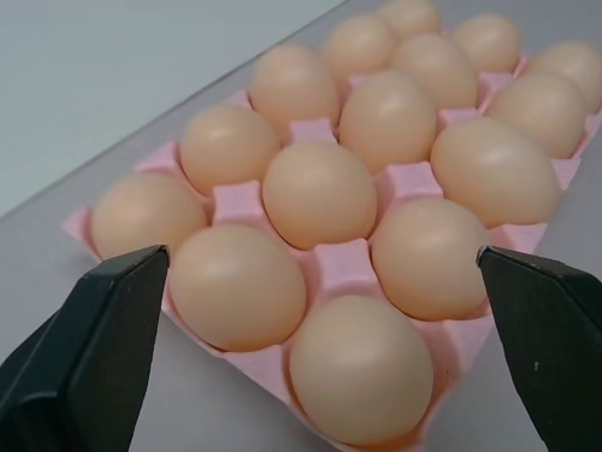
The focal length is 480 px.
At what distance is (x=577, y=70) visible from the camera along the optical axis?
0.23 m

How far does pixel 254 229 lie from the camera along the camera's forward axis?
14.8 cm

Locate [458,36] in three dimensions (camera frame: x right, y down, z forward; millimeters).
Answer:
(81, -97, 248)

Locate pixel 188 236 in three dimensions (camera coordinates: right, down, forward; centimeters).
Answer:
(-3.7, 0.4, 15.2)

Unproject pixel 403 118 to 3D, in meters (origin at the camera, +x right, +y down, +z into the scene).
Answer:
(0.040, -0.041, 0.187)

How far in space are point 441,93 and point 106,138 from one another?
0.17 meters

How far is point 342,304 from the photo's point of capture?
140mm

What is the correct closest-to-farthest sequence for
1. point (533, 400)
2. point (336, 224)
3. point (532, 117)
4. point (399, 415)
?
point (533, 400)
point (399, 415)
point (336, 224)
point (532, 117)

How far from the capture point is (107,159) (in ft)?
0.75

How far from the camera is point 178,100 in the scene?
0.27m

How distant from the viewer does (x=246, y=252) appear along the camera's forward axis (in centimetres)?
13.9

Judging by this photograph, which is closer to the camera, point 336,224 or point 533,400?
point 533,400

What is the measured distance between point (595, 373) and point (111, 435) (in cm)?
7.1

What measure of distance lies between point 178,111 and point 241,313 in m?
0.16

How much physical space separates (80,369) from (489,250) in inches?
3.39

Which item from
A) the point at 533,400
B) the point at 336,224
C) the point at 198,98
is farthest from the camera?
the point at 198,98

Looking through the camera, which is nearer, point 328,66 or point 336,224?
point 336,224

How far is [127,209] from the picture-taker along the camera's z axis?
0.488 feet

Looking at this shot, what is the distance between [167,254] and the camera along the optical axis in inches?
4.21

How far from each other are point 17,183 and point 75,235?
85 millimetres

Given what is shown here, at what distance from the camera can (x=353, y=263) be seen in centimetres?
15.3

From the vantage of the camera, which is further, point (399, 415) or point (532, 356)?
point (399, 415)

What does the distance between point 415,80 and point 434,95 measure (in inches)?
0.45
